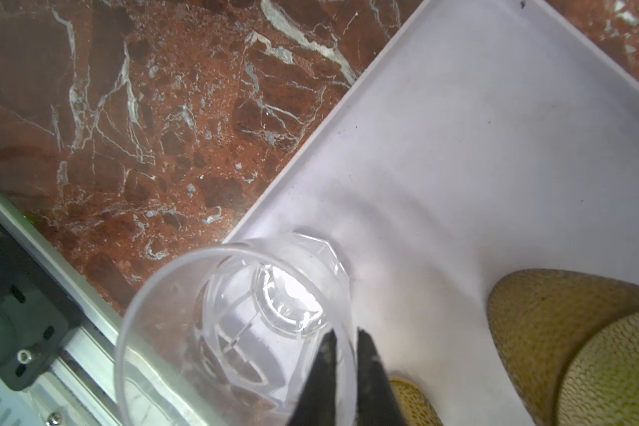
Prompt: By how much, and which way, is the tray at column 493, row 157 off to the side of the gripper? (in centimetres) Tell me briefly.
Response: Just about 9.2 cm right.

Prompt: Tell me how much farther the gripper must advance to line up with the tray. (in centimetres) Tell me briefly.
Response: About 9.3 cm, forward only.

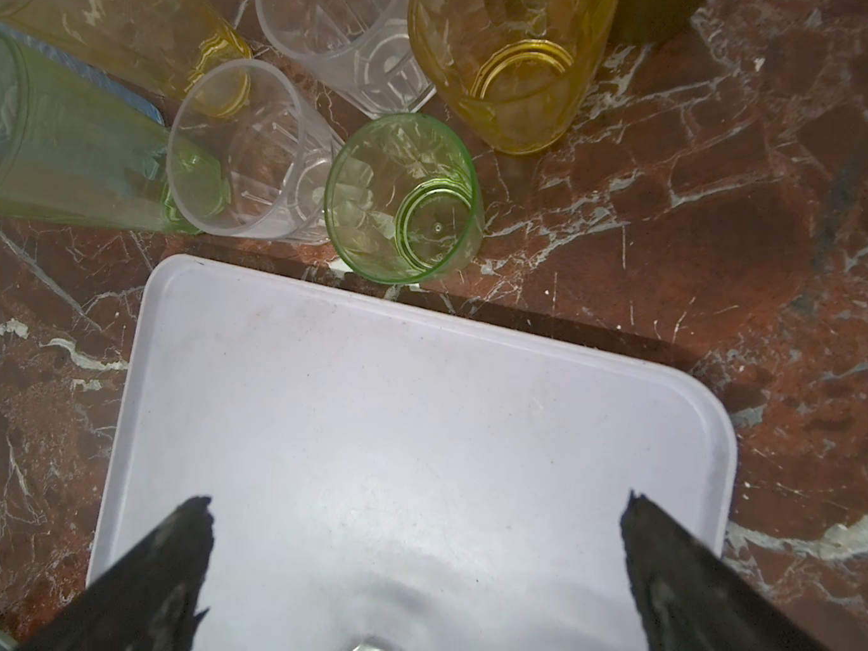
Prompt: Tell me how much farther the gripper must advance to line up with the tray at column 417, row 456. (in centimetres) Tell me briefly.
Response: About 12.2 cm, forward only.

